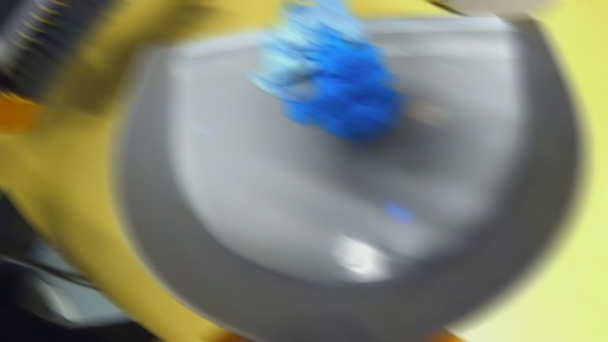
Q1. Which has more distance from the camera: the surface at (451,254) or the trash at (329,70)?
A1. The trash at (329,70) is further.

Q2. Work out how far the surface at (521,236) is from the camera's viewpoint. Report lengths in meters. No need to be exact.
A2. Somewhere near 0.11m.

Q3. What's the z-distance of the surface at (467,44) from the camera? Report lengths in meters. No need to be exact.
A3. The surface at (467,44) sits about 0.14m away.

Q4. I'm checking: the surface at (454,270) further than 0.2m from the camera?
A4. No.

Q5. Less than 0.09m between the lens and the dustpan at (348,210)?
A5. No.

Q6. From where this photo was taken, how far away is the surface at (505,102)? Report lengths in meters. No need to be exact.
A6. That's 0.14m.

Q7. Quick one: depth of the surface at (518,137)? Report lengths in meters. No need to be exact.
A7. I'd estimate 0.13m.

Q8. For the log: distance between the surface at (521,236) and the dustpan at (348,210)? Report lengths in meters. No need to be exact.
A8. Estimated: 0.08m.

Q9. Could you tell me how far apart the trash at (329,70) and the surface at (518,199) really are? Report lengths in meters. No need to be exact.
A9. The distance is about 0.11m.

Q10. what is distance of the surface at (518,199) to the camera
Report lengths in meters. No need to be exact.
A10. Approximately 0.12m.

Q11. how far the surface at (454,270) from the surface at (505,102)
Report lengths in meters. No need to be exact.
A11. roughly 0.09m

